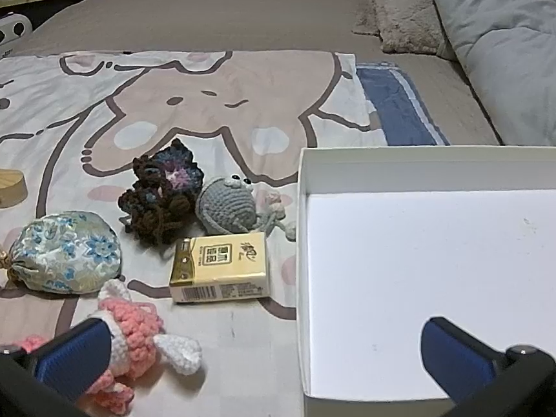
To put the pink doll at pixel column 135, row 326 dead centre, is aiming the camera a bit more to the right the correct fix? no
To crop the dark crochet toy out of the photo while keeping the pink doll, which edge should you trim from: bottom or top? top
